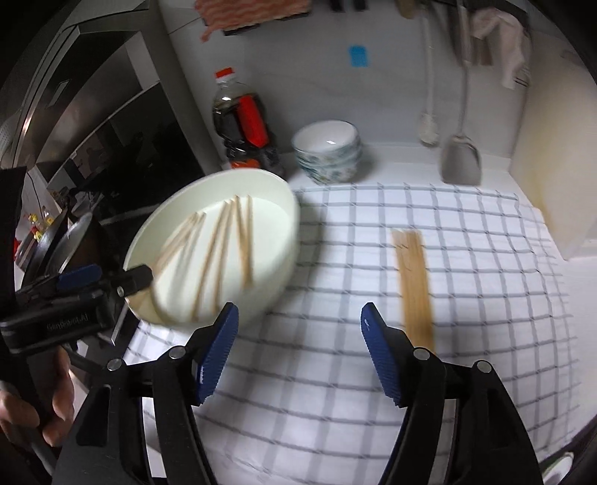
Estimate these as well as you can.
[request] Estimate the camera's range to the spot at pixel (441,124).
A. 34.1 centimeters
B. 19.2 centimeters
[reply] A. 34.1 centimeters
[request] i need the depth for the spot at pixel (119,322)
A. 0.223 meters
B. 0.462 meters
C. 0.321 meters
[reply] C. 0.321 meters
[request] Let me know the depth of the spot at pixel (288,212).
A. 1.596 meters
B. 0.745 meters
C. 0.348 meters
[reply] C. 0.348 meters
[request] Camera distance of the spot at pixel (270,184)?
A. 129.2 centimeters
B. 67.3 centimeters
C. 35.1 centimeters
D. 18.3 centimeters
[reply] C. 35.1 centimeters
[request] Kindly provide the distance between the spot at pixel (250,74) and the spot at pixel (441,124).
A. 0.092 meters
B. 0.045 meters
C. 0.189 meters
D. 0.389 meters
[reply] D. 0.389 meters
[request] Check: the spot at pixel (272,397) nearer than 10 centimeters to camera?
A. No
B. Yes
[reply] A. No
